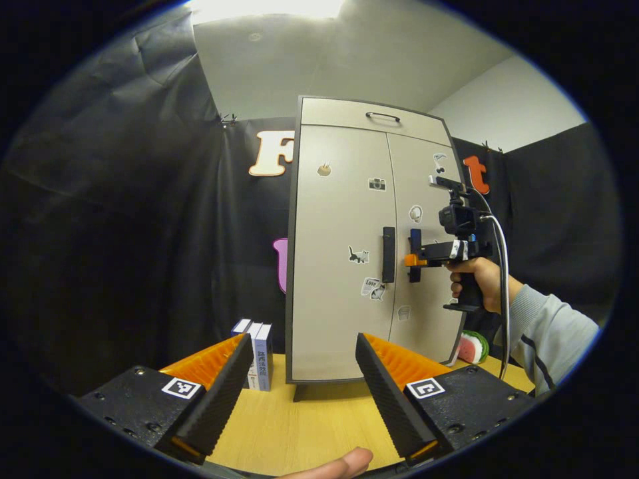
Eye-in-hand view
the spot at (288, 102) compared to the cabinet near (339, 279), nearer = The cabinet near (339, 279).
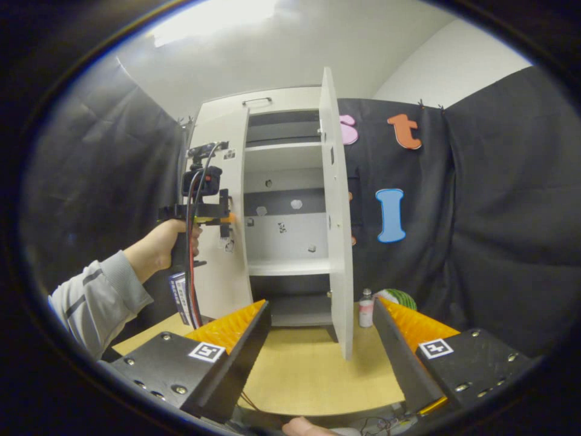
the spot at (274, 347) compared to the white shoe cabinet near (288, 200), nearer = The spot at (274, 347).
